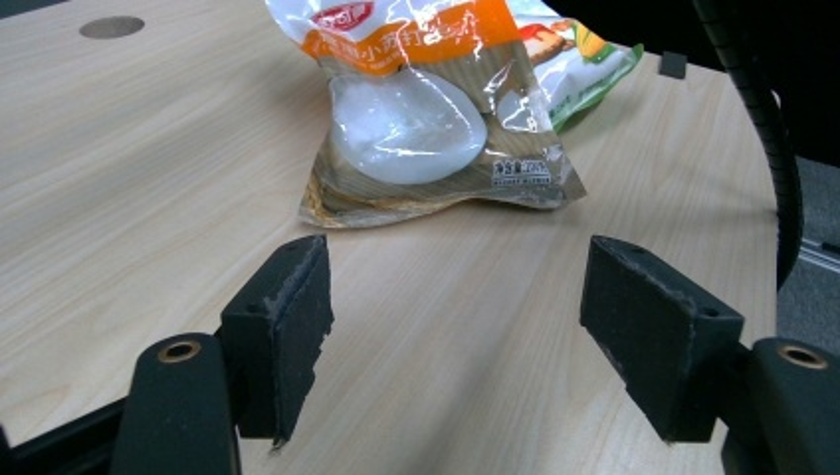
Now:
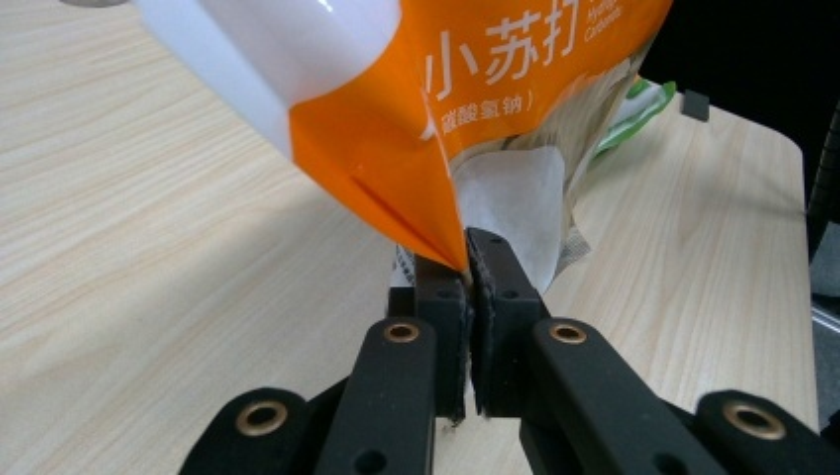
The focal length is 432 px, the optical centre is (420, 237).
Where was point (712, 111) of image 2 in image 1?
[690, 69]
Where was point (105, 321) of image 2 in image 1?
[152, 290]
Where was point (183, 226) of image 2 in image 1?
[207, 212]
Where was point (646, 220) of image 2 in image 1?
[621, 172]
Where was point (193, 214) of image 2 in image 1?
[214, 202]
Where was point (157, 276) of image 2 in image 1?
[190, 252]
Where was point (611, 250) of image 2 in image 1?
[586, 201]
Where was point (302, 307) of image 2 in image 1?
hidden
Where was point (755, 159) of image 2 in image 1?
[731, 108]
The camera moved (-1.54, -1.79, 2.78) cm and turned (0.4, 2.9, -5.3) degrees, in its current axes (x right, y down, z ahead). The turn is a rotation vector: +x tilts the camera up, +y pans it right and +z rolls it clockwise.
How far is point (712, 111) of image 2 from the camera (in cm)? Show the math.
Match in image 1: (690, 69)
Lens distortion: small
Without the rotation = (690, 69) rotated by (-0.4, -2.9, 5.3) degrees = (673, 101)
Parallax in x = 673 - 712 = -39 px
Pixels from centre = 673 - 420 = 253 px
Depth = (focal length * move right - pixels from centre * move ahead) / parallax = (432 * (-1.54) - 253 * 2.78) / (-39) = (-665.28 - 703.34) / (-39) = -1368.62 / (-39) = 35.1 cm
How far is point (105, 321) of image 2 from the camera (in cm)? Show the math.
Match in image 1: (152, 290)
Lens distortion: small
Without the rotation = (152, 290) rotated by (-0.4, -2.9, 5.3) degrees = (116, 268)
Parallax in y = 268 - 321 = -53 px
Pixels from centre = 268 - 237 = 31 px
Depth = (focal length * move down - pixels from centre * move ahead) / parallax = (432 * (-1.79) - 31 * 2.78) / (-53) = (-773.28 - 86.18) / (-53) = -859.46 / (-53) = 16.2 cm
